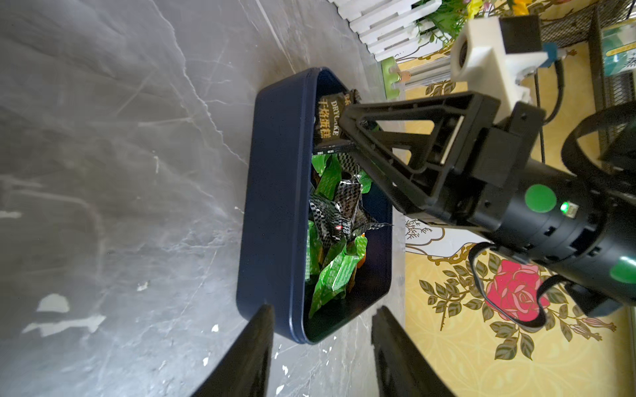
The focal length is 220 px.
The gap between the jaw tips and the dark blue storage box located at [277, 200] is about 8.0 cm.
